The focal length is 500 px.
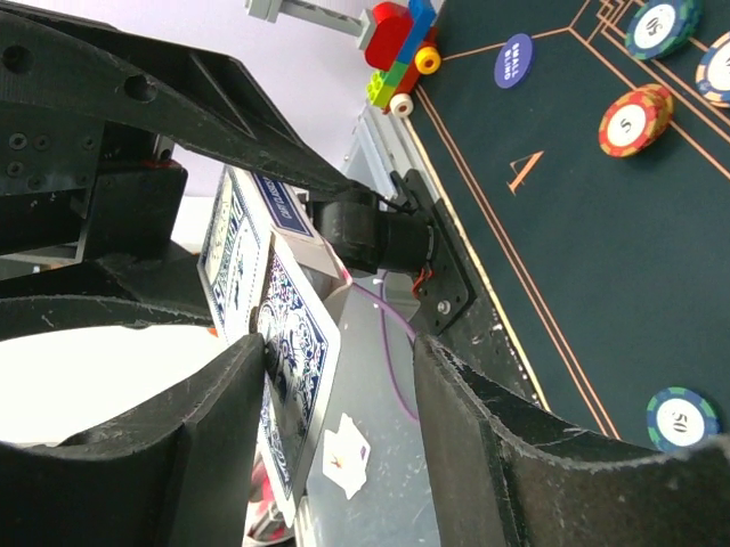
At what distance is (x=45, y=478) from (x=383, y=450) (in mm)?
582

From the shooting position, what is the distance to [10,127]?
0.150 metres

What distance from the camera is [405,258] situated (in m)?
0.519

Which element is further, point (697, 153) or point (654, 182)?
point (654, 182)

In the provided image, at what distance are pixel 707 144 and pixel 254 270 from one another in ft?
0.952

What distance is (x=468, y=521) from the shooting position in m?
0.085

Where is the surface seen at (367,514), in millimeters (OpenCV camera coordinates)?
(3, 300, 609)

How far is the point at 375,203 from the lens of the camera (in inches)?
19.23

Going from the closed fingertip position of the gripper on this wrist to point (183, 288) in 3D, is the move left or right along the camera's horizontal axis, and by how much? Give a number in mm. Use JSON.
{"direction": "left", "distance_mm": 70}

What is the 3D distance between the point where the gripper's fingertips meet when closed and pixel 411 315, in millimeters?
433

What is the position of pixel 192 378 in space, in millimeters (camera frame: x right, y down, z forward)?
(-36, 22, 102)

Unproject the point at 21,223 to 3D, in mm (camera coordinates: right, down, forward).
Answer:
(-130, -19, 181)

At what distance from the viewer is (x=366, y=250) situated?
1.549 feet

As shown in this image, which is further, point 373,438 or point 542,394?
point 373,438

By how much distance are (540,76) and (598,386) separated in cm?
26.1

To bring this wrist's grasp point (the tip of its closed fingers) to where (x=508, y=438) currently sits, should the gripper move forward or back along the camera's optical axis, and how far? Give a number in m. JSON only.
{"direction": "back", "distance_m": 0.075}

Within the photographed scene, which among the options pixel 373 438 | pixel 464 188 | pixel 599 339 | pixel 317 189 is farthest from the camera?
pixel 373 438

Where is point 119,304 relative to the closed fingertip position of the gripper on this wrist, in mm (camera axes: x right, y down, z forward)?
(-89, -16, 43)

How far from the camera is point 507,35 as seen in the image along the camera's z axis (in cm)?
47.6

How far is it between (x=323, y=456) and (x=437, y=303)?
1.187 feet

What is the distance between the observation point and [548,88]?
1.385 feet

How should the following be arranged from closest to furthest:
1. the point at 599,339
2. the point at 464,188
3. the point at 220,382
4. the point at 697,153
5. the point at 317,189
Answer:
the point at 220,382
the point at 317,189
the point at 697,153
the point at 599,339
the point at 464,188

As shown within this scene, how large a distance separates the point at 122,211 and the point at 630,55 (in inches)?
13.71

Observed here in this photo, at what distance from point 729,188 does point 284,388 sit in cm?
28.8

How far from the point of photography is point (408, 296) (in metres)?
0.583

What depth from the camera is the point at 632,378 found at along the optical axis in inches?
12.90

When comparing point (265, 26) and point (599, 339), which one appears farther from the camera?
point (265, 26)
